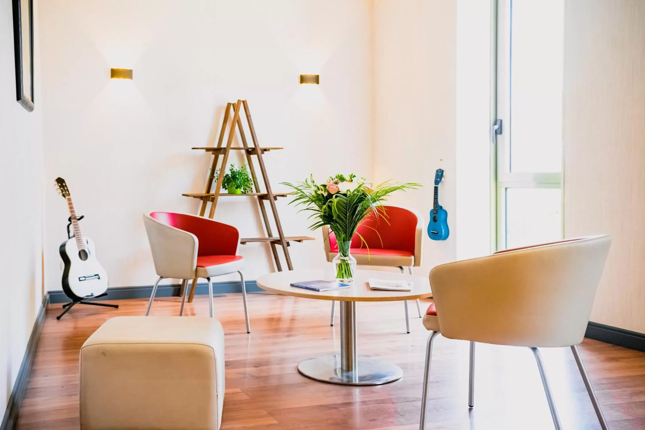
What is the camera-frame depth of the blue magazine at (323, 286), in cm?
289.3
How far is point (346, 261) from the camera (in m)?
3.062
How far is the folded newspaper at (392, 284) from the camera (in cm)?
286.5
